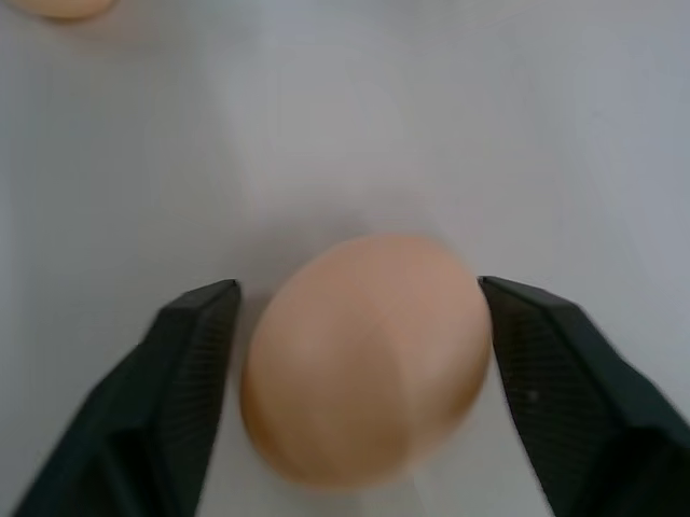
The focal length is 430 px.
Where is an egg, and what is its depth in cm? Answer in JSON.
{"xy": [368, 358], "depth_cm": 7.4}
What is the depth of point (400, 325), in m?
0.075
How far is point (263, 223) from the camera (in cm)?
11.0
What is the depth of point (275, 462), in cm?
7.8
